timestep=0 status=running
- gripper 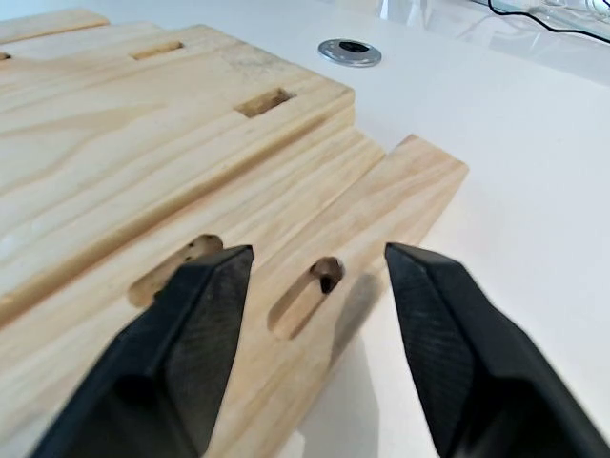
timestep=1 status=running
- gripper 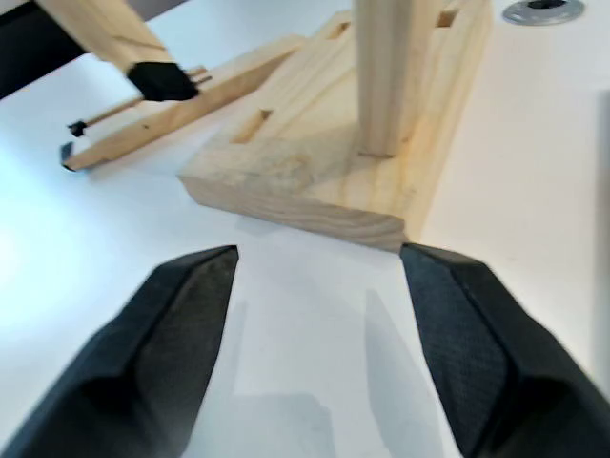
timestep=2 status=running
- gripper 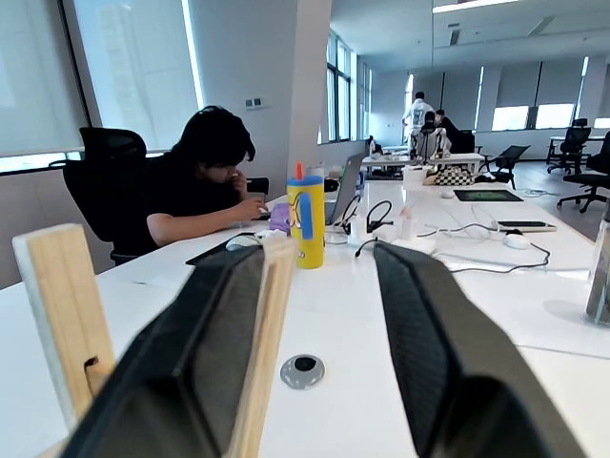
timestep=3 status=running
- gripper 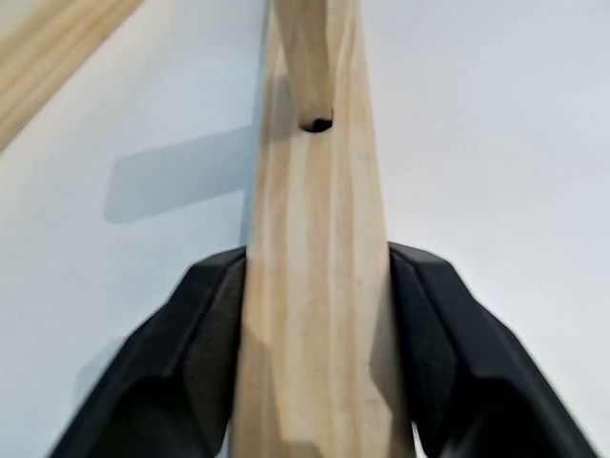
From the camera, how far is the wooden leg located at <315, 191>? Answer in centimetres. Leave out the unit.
9.3
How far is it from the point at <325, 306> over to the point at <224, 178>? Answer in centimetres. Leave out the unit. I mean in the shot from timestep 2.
79.4
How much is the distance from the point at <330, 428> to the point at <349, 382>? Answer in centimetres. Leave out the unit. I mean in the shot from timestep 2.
6.5
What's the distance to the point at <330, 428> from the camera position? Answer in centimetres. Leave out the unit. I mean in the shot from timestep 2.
29.9
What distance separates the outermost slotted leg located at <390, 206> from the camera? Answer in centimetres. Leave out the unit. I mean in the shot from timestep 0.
12.6
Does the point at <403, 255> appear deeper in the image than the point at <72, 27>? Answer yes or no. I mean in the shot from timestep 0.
no
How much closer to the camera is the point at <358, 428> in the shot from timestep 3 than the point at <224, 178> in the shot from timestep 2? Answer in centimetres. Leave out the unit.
106.3
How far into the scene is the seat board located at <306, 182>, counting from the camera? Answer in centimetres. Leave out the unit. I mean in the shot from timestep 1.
13.9
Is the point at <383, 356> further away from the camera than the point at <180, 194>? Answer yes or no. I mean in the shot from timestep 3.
no
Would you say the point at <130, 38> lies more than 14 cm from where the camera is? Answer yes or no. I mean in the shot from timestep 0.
yes
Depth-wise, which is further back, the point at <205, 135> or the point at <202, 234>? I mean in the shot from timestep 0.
point at <205, 135>
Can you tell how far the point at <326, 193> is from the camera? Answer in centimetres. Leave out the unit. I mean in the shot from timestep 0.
12.6
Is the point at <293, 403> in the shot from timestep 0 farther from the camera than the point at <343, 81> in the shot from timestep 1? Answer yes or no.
no
